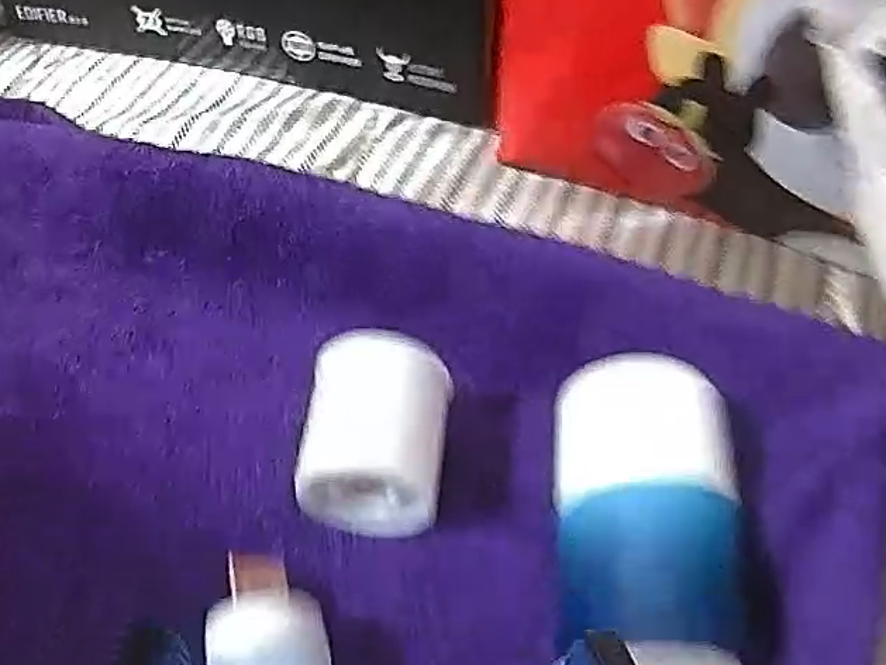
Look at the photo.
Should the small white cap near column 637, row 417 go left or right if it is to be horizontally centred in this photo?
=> left
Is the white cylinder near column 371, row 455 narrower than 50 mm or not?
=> yes
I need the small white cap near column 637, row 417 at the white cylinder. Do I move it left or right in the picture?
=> left
